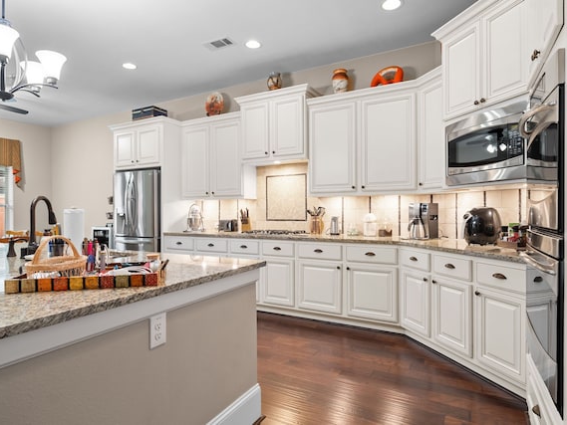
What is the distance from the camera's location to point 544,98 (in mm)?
1304

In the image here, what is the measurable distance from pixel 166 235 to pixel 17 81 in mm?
2560

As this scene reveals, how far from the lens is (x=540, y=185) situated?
1350 mm

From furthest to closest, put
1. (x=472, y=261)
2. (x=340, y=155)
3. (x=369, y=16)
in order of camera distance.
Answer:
(x=340, y=155) → (x=369, y=16) → (x=472, y=261)

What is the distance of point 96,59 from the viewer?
3.76 m

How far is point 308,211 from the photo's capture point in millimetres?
4006

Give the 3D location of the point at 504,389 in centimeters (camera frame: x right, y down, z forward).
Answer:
(142, 114, 218)

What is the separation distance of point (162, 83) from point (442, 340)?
442 centimetres

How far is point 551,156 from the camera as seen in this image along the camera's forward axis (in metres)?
1.21

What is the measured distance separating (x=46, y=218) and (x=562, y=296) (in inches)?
299

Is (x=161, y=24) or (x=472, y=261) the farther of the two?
(x=161, y=24)

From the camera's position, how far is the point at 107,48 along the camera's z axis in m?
3.51

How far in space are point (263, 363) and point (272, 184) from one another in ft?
7.88

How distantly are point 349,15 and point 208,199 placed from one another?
9.27 ft

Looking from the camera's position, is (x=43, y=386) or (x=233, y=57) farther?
(x=233, y=57)

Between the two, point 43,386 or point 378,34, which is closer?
point 43,386

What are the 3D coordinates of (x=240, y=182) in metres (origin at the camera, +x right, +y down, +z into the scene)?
(-0.55, -0.38, 4.32)

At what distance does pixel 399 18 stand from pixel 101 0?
2530 mm

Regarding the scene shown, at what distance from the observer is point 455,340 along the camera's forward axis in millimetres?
2502

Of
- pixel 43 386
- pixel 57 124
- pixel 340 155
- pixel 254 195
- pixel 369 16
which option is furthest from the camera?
pixel 57 124

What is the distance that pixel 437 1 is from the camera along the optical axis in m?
2.82

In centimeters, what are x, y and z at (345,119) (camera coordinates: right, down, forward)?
(66, -99, 362)

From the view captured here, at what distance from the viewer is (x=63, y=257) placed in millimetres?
1336
